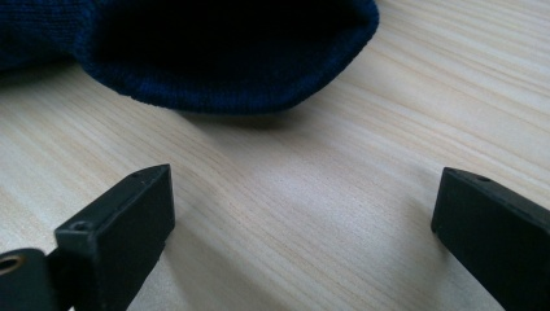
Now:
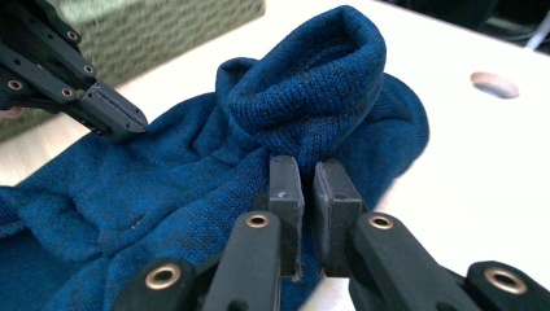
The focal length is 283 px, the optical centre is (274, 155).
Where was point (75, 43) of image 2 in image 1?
moved
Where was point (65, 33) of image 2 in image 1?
moved
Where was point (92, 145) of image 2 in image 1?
out of view
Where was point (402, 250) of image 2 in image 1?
on the gripper
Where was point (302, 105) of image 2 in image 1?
moved
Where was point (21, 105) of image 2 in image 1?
moved
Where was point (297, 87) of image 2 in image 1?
moved
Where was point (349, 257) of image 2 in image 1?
on the gripper
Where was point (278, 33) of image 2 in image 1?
out of view
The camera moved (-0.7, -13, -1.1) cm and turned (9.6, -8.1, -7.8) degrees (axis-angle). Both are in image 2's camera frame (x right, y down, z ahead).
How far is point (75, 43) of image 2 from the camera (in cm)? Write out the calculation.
Same point in image 1: it moved, so can't triangulate
Depth ≈ 18.1 cm
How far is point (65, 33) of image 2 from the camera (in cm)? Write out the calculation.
Same point in image 1: it moved, so can't triangulate
Depth ≈ 17.5 cm
